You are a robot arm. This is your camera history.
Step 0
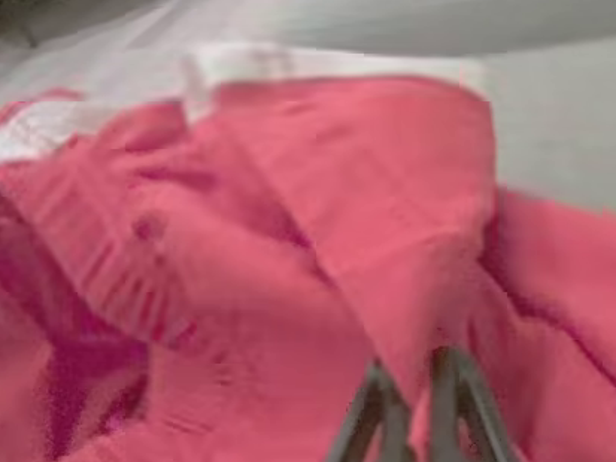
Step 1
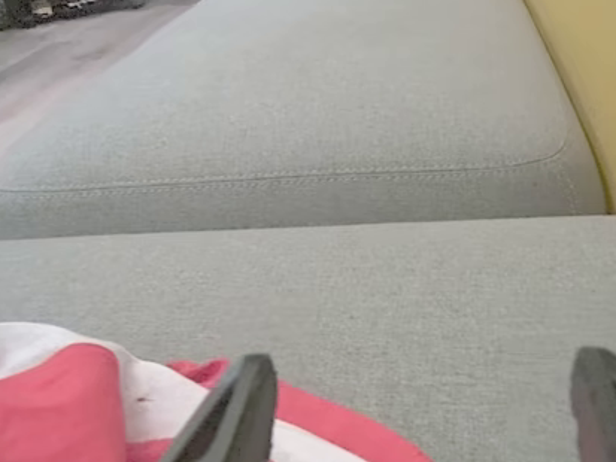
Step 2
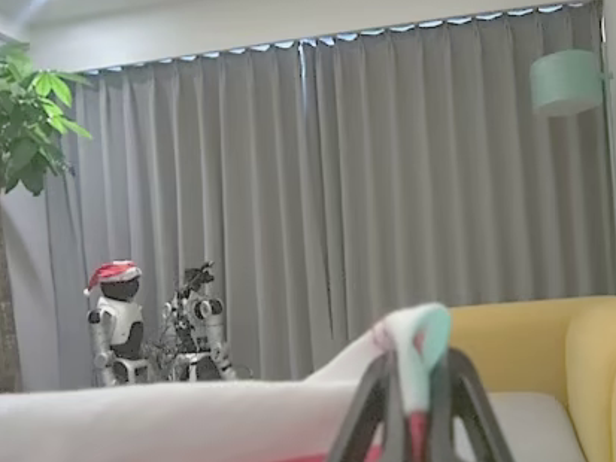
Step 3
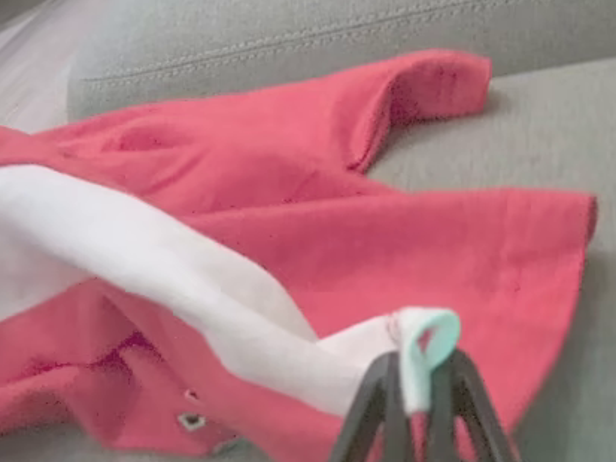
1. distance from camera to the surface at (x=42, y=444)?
19.3 cm
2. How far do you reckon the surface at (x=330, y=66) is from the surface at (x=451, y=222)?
33.4 cm
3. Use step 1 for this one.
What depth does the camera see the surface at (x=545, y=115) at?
65.2 cm
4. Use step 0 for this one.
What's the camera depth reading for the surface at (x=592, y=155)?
23.4 cm
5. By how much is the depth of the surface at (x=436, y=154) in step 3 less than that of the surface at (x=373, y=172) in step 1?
36.1 cm
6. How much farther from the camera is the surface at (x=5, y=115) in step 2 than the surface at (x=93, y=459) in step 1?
323.0 cm
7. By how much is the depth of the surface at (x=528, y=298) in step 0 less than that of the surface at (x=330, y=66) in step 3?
36.7 cm
